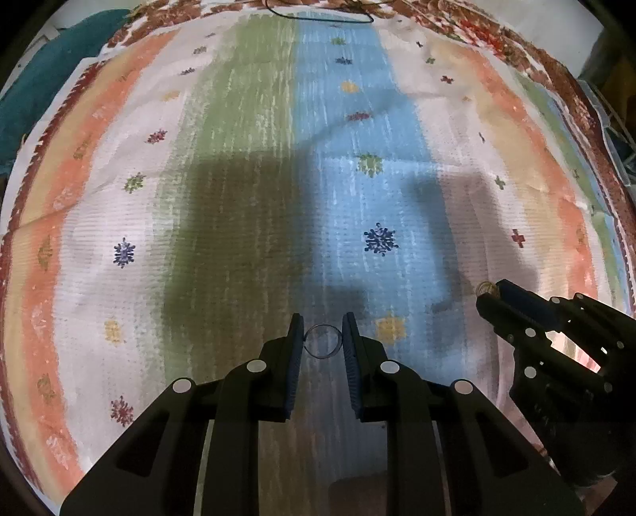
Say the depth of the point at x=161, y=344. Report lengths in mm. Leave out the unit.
122
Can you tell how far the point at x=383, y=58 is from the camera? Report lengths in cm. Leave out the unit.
22.6
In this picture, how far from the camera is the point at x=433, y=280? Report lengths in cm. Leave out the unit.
15.4
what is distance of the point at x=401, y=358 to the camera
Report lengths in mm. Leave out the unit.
140
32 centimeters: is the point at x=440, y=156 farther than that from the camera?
no
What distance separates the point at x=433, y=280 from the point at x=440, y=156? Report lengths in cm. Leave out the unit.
11.0
